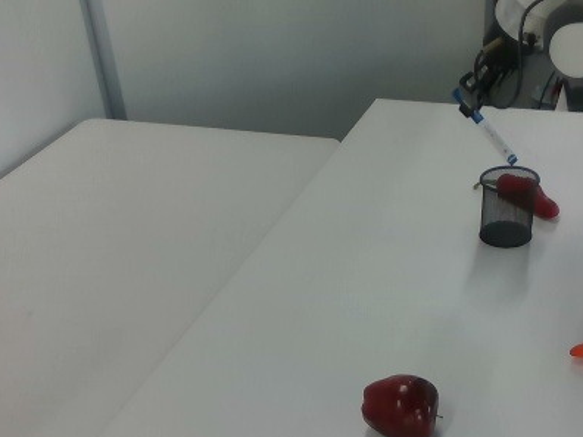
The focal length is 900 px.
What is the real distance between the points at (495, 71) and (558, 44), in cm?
21.6
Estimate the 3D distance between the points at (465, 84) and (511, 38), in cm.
9.0
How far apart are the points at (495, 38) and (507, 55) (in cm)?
2.7
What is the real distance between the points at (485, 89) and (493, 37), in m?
0.09
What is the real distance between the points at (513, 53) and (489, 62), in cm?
3.8
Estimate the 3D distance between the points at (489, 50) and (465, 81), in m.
0.05
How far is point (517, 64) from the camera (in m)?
1.23
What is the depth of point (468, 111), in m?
1.34
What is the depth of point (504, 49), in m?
1.21
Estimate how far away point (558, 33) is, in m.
1.04
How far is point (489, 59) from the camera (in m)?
1.23
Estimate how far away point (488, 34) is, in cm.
122.1
